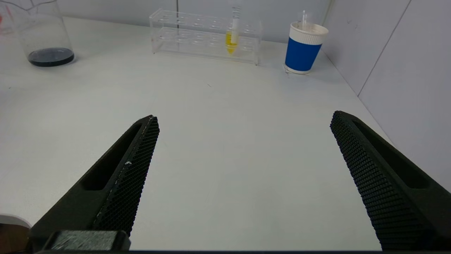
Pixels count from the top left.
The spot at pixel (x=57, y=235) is 14.4 cm above the table.
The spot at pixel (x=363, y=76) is 3.6 cm above the table.
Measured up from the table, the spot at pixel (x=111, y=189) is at 14.0 cm.
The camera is 21.1 cm above the table.
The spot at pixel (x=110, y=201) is 14.0 cm above the table.
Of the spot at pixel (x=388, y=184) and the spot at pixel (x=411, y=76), the spot at pixel (x=388, y=184) is higher.
